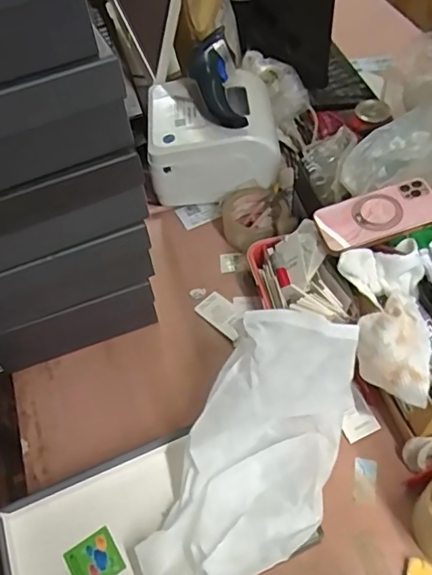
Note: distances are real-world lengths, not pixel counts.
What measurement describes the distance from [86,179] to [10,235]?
93 millimetres

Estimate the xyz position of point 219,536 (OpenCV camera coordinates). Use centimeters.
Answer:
(0.4, 24.5, 53.4)

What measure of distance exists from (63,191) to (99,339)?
0.262 m

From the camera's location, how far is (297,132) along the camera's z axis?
944mm

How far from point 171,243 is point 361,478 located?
0.440m

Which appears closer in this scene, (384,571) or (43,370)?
(384,571)

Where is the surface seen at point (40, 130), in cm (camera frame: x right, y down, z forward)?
(-15.2, -13.6, 46.6)

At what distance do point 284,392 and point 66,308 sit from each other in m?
0.286

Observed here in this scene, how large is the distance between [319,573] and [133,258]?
39.2cm

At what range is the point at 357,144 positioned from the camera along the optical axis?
0.678 m

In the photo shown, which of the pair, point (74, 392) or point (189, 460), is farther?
point (74, 392)

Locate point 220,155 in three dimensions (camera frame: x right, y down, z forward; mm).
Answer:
(7, -192, 777)

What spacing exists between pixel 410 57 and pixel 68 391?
742mm

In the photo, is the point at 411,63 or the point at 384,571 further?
the point at 411,63

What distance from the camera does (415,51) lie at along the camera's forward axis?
2.817 ft

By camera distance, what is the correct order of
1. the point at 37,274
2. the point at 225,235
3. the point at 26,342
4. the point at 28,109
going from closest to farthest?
the point at 28,109 < the point at 37,274 < the point at 26,342 < the point at 225,235

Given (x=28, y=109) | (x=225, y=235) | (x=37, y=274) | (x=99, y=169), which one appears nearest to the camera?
(x=28, y=109)

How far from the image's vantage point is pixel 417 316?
0.576 meters

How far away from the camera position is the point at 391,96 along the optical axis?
0.892m

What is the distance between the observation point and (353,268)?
606mm

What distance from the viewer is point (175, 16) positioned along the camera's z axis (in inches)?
32.08

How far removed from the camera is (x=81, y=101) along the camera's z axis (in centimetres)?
46.5

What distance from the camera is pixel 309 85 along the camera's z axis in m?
0.928
